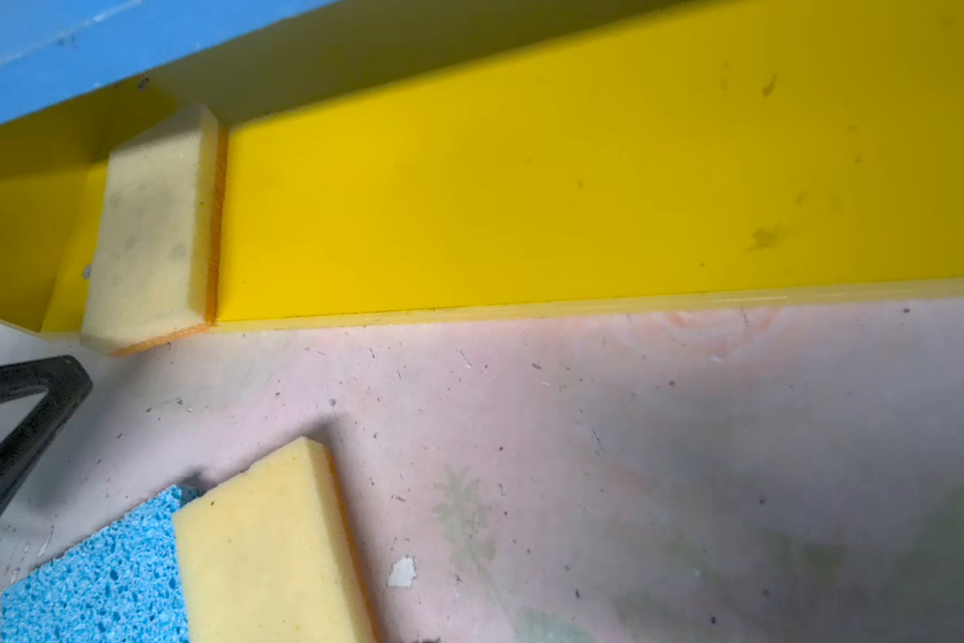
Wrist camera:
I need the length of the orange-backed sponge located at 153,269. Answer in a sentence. The physical length of the orange-backed sponge located at 153,269 comes to roughly 11.6cm.
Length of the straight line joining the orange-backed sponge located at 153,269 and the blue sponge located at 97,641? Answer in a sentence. The actual distance between the orange-backed sponge located at 153,269 and the blue sponge located at 97,641 is close to 15.9cm.
